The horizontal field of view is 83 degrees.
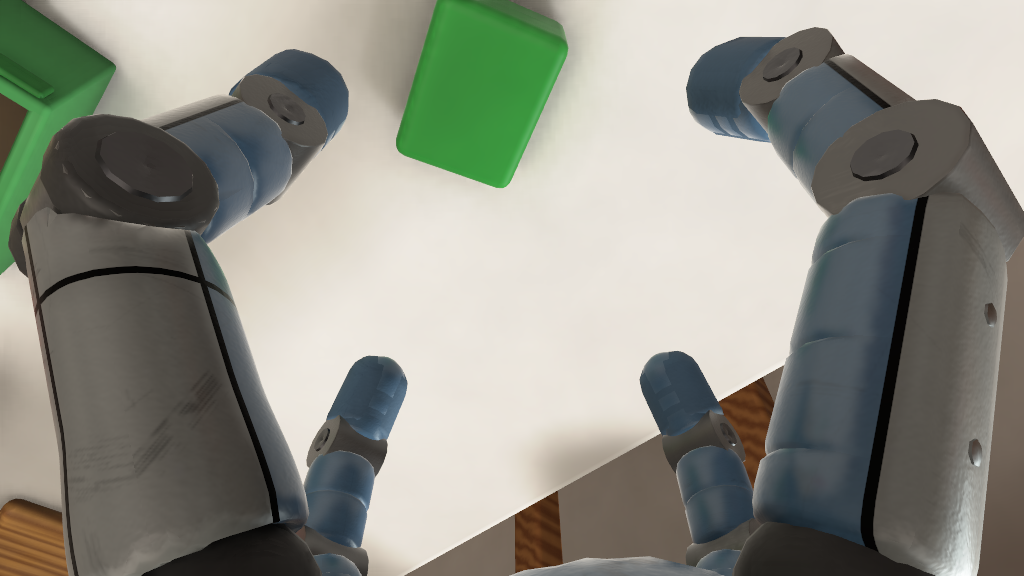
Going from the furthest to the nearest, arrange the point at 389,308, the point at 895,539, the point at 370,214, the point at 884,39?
1. the point at 389,308
2. the point at 370,214
3. the point at 884,39
4. the point at 895,539

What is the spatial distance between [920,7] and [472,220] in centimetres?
19.5

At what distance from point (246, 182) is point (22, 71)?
0.616ft

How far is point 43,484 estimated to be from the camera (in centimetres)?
41.6

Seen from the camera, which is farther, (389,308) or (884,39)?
(389,308)

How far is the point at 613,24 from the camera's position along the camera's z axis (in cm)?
22.0

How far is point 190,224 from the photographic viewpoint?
59mm

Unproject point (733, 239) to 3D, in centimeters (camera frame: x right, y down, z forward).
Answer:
(10.8, -2.4, 28.3)

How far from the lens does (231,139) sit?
7.1 cm

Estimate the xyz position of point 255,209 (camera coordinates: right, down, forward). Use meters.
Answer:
(-0.034, -0.010, 0.077)

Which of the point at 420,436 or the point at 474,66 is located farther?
the point at 420,436

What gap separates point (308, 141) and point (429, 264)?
210 mm

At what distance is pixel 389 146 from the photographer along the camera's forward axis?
25.2cm

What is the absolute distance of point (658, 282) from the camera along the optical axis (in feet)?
0.983

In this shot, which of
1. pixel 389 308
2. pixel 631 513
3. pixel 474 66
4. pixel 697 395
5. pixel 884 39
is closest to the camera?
pixel 697 395

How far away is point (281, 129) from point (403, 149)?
0.481 feet

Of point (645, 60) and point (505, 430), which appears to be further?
point (505, 430)

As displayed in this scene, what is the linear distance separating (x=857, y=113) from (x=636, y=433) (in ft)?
1.107

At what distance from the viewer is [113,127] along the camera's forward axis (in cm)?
5.8

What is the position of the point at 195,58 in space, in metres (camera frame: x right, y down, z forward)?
(-0.124, -0.090, 0.228)

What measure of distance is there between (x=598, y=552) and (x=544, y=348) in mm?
1059

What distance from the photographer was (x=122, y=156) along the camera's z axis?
0.186 ft

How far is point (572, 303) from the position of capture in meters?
0.309
